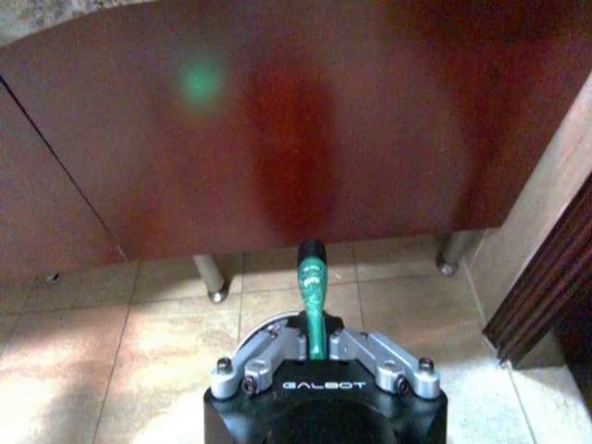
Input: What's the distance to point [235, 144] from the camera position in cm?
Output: 47.2
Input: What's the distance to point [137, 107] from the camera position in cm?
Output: 42.7
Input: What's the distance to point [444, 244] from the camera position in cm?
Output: 78.1
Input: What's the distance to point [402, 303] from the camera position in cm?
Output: 77.5
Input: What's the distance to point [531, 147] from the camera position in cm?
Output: 50.8
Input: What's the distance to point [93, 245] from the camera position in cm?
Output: 60.0
